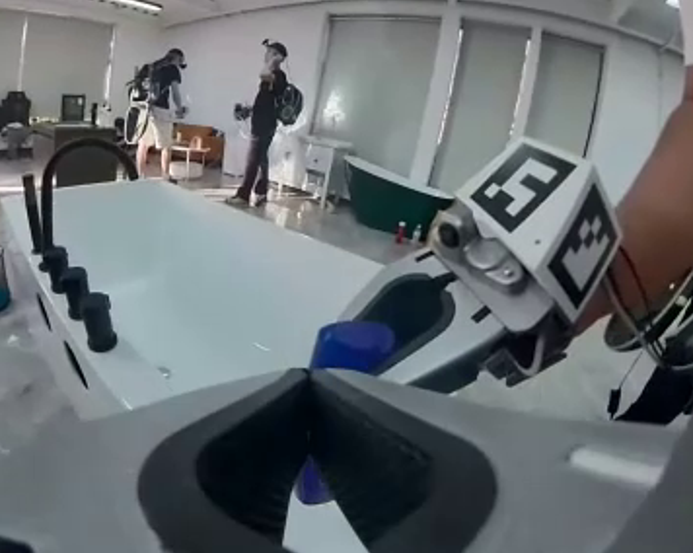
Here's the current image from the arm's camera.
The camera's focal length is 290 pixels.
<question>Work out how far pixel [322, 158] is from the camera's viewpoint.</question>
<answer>The depth is 3406 mm.</answer>
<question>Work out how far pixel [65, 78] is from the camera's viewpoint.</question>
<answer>The depth is 3045 mm.</answer>
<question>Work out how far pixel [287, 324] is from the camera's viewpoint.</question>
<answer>The depth is 1051 mm.</answer>
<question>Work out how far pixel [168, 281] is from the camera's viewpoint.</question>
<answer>The depth is 1246 mm.</answer>
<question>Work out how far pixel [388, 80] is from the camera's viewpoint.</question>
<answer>The depth is 3294 mm.</answer>
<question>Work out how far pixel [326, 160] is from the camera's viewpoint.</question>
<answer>The depth is 3399 mm.</answer>
